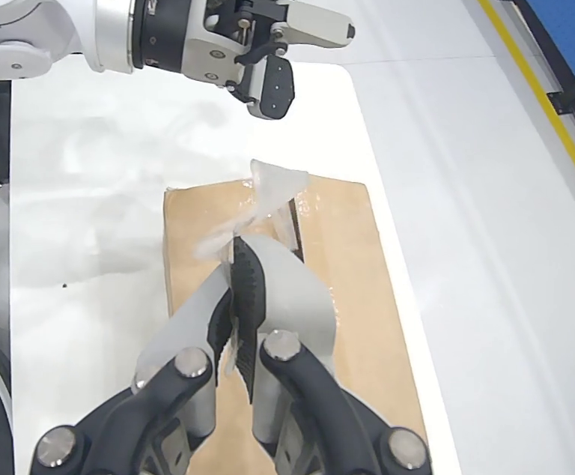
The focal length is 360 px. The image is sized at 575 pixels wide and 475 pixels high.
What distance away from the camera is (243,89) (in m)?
0.328

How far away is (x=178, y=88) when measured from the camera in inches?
23.30

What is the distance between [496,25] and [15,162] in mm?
2521

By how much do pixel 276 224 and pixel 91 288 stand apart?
269 millimetres

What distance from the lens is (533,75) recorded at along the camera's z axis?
2056mm

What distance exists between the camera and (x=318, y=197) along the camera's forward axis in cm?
39.4

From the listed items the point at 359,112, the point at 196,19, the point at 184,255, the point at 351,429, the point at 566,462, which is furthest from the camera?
the point at 566,462

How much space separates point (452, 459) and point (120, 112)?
0.726 m

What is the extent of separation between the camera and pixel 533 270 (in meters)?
1.576

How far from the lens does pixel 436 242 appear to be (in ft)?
4.710

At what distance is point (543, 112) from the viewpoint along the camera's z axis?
2008mm

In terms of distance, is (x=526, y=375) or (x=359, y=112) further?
(x=526, y=375)

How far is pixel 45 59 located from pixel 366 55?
1.659 metres

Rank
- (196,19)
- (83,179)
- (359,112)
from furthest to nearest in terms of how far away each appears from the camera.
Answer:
(359,112) → (83,179) → (196,19)

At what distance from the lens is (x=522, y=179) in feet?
5.756

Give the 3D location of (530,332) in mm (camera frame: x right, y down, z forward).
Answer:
(916, 373, 1455)

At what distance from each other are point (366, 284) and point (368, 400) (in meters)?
0.113

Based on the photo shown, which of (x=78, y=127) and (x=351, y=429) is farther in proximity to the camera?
(x=78, y=127)

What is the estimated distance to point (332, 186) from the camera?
41.4 cm

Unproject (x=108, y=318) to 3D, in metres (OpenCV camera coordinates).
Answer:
(-0.235, 0.109, 0.438)

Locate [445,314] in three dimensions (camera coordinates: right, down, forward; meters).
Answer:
(0.545, 0.287, 1.336)

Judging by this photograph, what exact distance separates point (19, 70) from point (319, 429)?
316 mm

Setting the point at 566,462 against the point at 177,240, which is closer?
the point at 177,240
